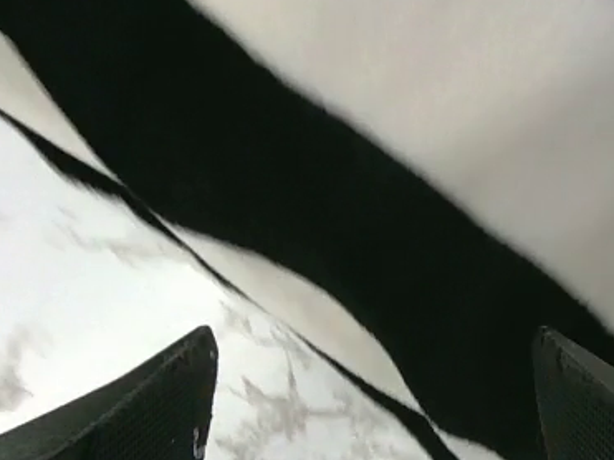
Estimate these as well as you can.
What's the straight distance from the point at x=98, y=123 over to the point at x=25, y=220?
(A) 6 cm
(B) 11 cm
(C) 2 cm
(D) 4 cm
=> (B) 11 cm
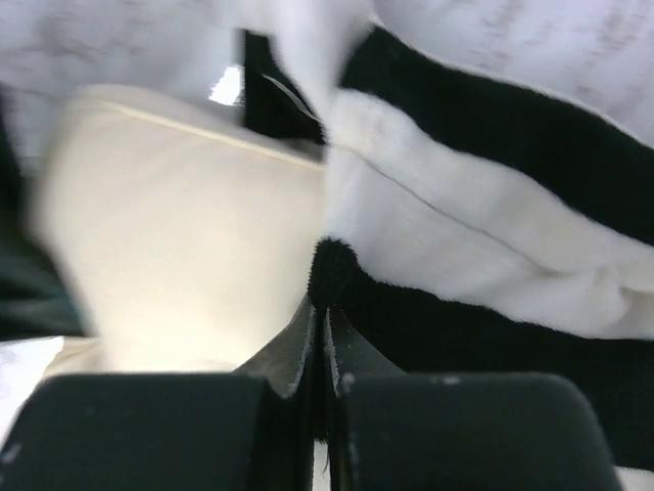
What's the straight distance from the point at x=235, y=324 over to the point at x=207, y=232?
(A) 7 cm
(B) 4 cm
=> (B) 4 cm
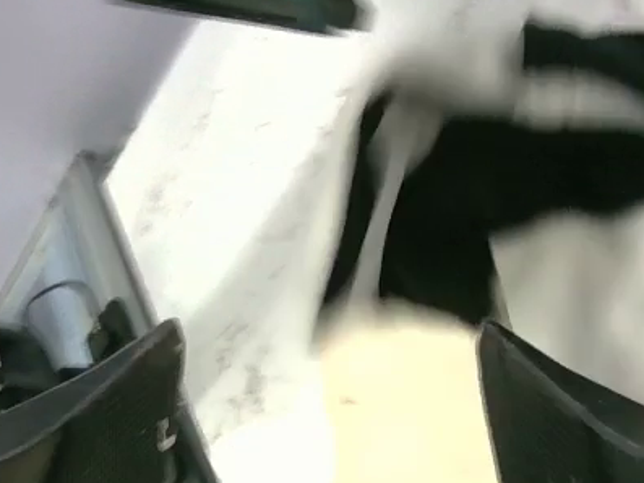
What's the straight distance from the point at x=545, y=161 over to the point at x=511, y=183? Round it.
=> 2 cm
